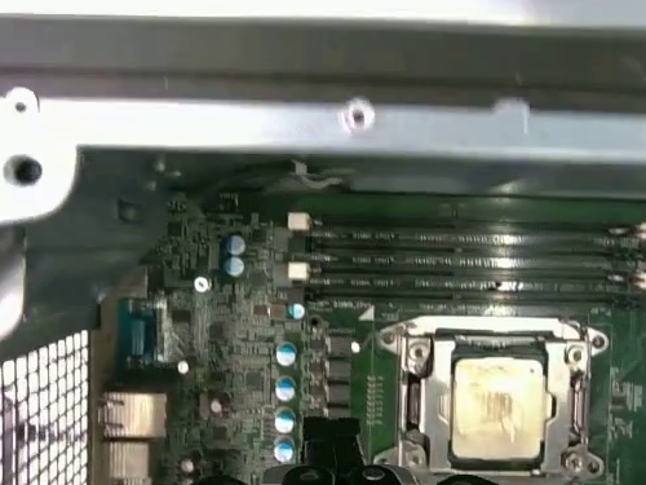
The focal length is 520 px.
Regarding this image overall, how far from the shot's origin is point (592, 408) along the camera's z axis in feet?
0.764

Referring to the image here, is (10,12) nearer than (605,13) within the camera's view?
Yes

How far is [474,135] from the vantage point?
0.077m

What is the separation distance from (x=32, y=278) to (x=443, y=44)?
84 millimetres

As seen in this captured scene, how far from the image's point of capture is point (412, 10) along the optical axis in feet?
0.834

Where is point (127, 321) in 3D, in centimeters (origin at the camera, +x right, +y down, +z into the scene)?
(-8.2, 3.3, 21.0)

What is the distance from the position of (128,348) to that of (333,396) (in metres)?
0.089

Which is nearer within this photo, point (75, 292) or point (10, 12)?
point (10, 12)

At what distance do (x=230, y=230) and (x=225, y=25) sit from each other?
0.502 ft

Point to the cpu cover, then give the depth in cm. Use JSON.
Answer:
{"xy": [490, 343], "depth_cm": 22.6}

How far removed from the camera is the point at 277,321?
0.735 feet

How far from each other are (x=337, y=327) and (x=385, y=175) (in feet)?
0.226

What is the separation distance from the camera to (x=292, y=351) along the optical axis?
0.216 meters

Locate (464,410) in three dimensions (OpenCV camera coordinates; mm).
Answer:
(60, 72, 221)

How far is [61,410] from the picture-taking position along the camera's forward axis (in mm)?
162

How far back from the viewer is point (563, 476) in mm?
230

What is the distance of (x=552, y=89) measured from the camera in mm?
77

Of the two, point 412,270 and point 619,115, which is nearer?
point 619,115
